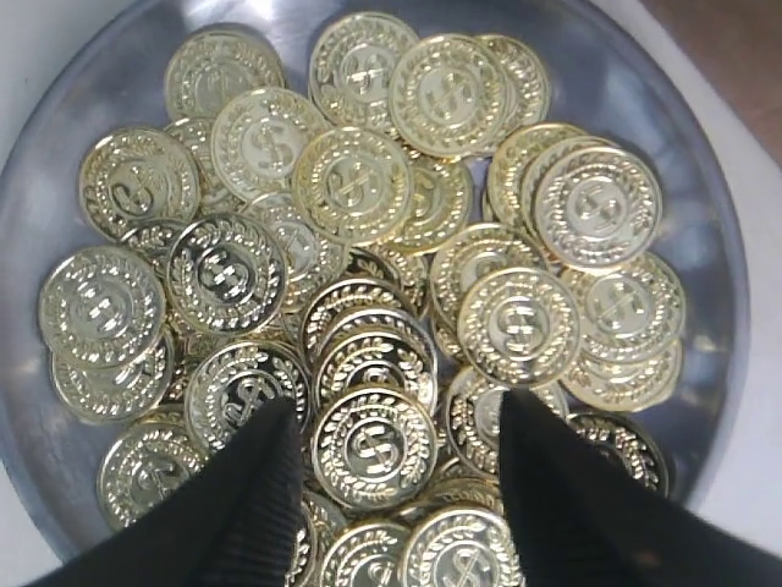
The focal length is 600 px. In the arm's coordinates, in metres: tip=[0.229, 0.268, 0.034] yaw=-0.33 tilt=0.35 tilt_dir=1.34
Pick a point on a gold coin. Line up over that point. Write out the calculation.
Gold coin: pixel (449, 82)
Spot straight below the gripper: (398, 394)
Offset right in the picture ≈ 0.013 m
Offset up in the picture ≈ 0.086 m
Picture right, in the arm's axes = (cos(yaw), sin(yaw)) = (cos(-0.33), sin(-0.33)) = (0.946, -0.324)
Picture up, in the arm's axes = (-sin(yaw), cos(yaw)) = (0.324, 0.946)
Move = offset right × picture right + offset up × picture up = 0.013 × (0.946, -0.324) + 0.086 × (0.324, 0.946) = (0.040, 0.077) m
Goal = tip + move = (0.229, 0.268) + (0.040, 0.077) = (0.269, 0.345) m
Distance to move = √(0.040² + 0.077²) = 0.087 m
Lined up already (within 0.02 m)? 0.087 ≥ 0.02, so no
